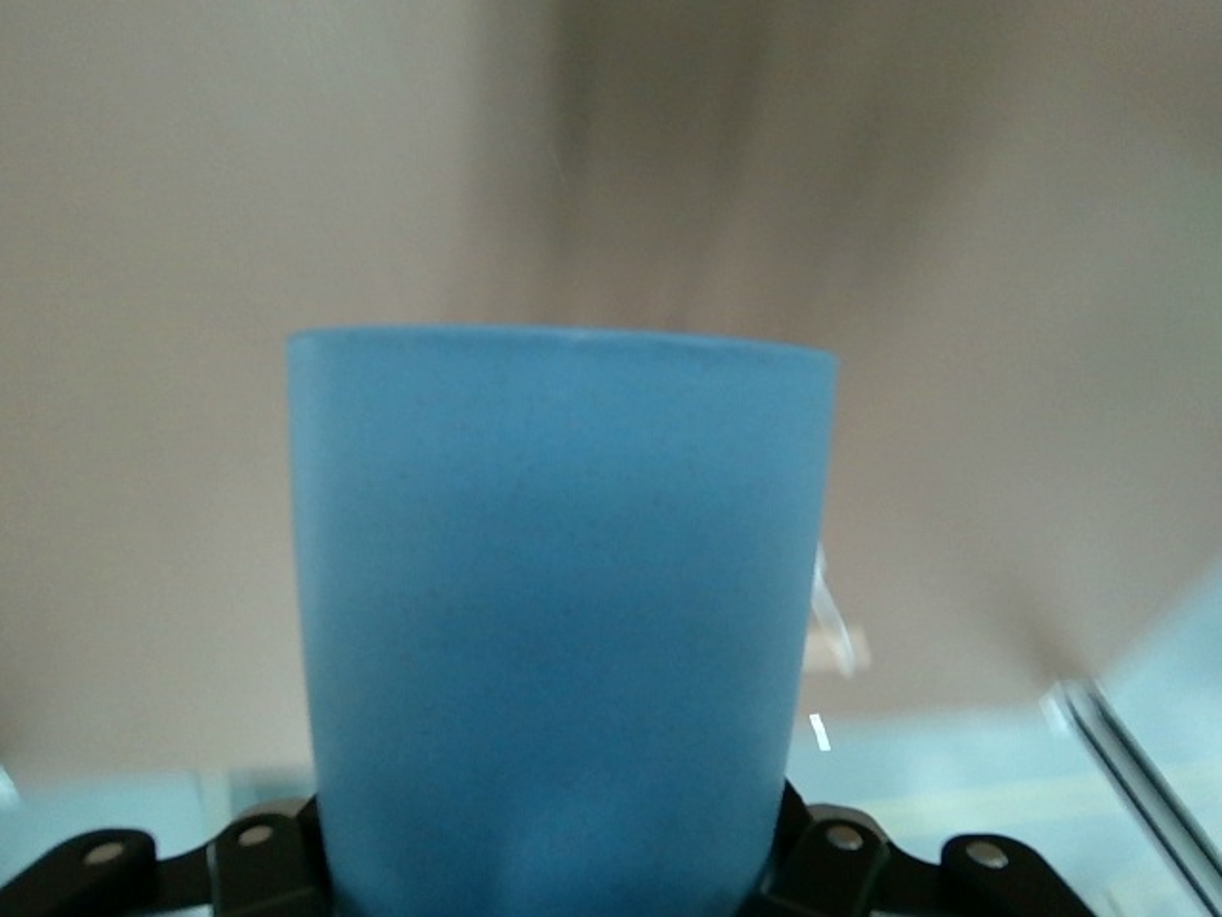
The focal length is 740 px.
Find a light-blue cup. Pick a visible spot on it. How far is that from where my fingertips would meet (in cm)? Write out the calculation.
Where the fingertips would meet: at (570, 746), depth ≈ 16.4 cm
Light-blue cup: at (558, 524), depth ≈ 10.8 cm
Ahead = object depth - fingertip depth = 10.8 - 16.4 = -5.6 cm
Right of the fingertips ≈ 0.2 cm
Down from the fingertips ≈ -5.4 cm
Distance = √(ahead² + right² + down²) = √((-5.6)² + 0.2² + (-5.4)²) = 7.8 cm
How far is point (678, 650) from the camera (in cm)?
12.3
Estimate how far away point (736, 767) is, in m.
0.13
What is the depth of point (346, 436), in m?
0.11
